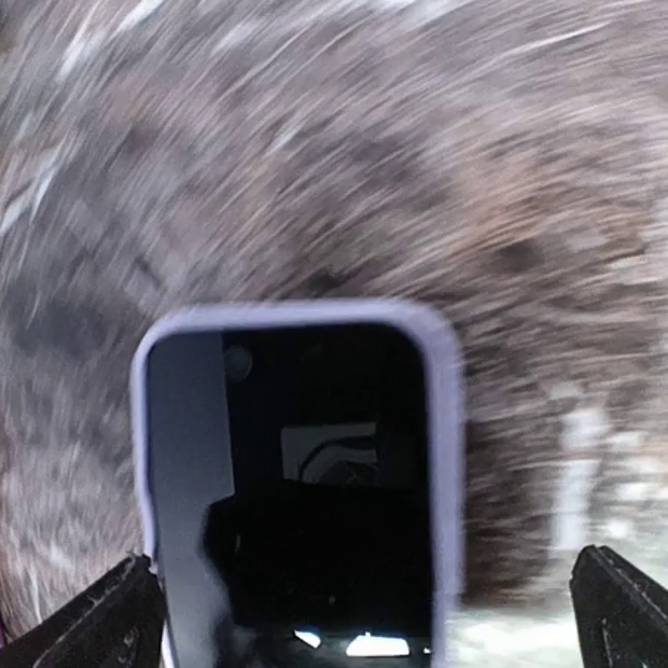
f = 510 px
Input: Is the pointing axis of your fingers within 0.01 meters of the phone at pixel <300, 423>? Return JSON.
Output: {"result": false}
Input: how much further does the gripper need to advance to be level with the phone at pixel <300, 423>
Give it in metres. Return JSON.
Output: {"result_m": 0.034}
